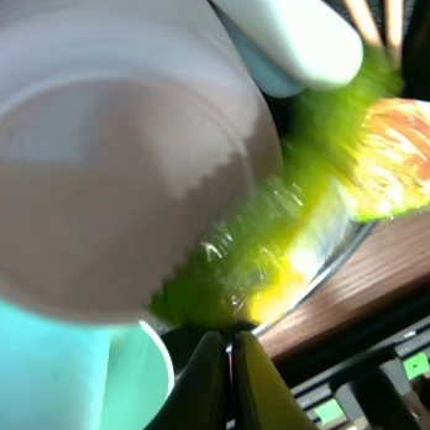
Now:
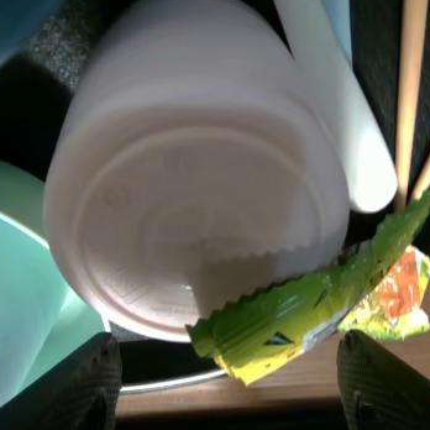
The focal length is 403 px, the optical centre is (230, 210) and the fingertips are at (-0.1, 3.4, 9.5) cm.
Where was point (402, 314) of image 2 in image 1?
out of view
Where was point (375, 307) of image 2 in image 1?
[402, 178]
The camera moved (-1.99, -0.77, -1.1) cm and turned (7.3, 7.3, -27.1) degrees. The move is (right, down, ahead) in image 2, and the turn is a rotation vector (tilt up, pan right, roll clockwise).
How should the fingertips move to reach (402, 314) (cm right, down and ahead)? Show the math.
Same point in image 1: out of view, so can't triangulate
Estimated depth: about 15.9 cm
Right of the camera = (x - centre x) * depth / focal length = (402 - 230) * 15.9 / 403 = 6.8 cm
Down from the camera = (y - centre y) * depth / focal length = (314 - 210) * 15.9 / 403 = 4.1 cm
Offset = (right, down, depth) - fingertips = (6.8, 4.1, 15.9) - (-0.1, 3.4, 9.5) = (6.9, 0.7, 6.4) cm
Would the fingertips close on that exact spot? no
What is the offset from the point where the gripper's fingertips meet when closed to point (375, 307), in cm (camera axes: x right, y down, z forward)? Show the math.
Same point in image 1: (402, 178)
Lens distortion: small
Corrected for the turn = (402, 178) rotated by (-7.3, -7.3, 27.1) degrees = (331, 295)
Parallax in x = 331 - 375 = -44 px
Pixels from centre = 331 - 230 = 101 px
Depth = (focal length * move right - pixels from centre * move ahead) / parallax = (403 * (-1.99) - 101 * (-1.1)) / (-44) = (-801.97 - (-111.1)) / (-44) = -690.87 / (-44) = 15.7 cm
Right of the camera = (x - centre x) * depth / focal length = (375 - 230) * 15.7 / 403 = 5.6 cm
Down from the camera = (y - centre y) * depth / focal length = (307 - 210) * 15.7 / 403 = 3.8 cm
Offset = (right, down, depth) - fingertips = (5.6, 3.8, 15.7) - (-0.1, 3.4, 9.5) = (5.7, 0.4, 6.2) cm
Would the fingertips close on that exact spot? no
